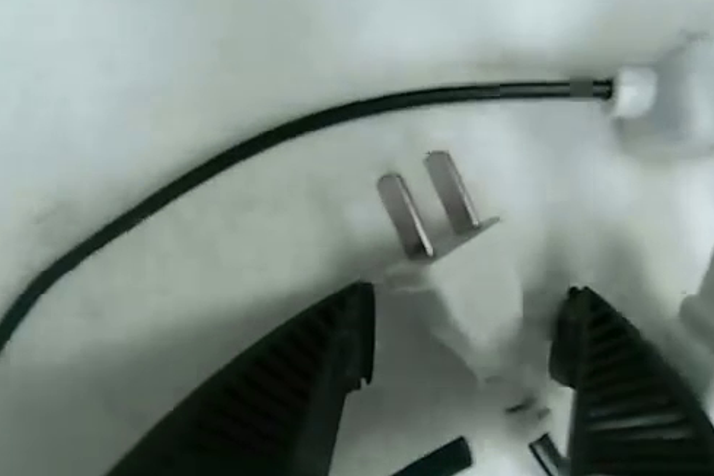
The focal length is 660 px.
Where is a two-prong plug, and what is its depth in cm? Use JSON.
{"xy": [462, 286], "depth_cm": 12.5}
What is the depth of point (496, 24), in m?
0.14
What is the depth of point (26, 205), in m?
0.12
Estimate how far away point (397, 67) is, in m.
0.13
